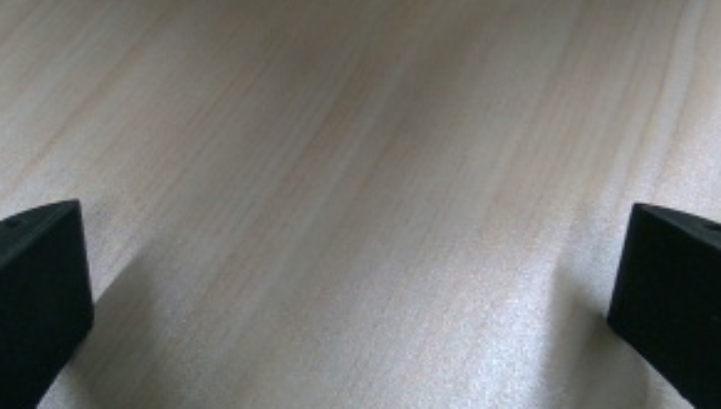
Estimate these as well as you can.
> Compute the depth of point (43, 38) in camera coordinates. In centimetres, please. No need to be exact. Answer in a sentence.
I'd estimate 12 centimeters.
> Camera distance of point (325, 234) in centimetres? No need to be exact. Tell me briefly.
Around 11 centimeters.
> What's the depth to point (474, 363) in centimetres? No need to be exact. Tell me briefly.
10 centimeters from the camera.
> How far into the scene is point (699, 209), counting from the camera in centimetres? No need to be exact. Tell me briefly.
About 12 centimeters.
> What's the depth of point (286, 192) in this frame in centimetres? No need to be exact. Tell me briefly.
Estimated at 11 centimeters.
